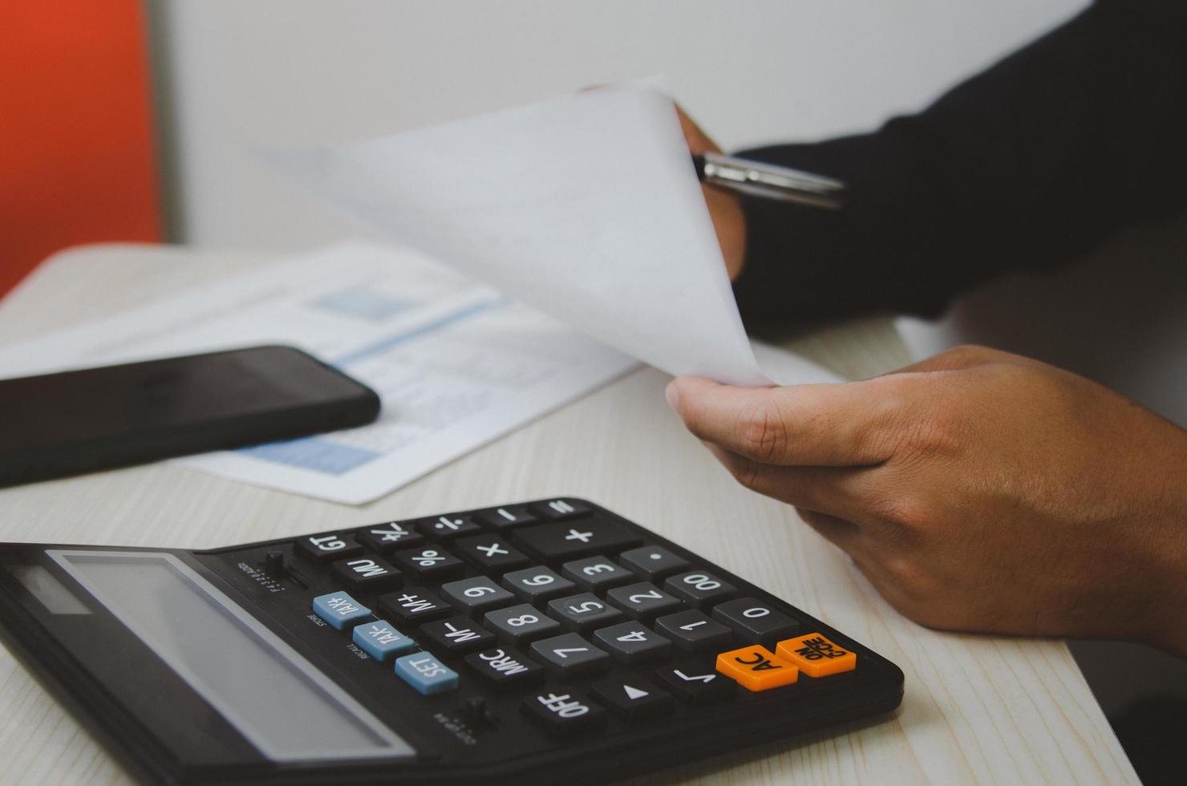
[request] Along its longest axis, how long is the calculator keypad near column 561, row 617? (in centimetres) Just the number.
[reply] 13.2
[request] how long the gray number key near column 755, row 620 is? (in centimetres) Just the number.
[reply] 2.0
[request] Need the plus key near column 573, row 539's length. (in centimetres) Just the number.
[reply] 3.3
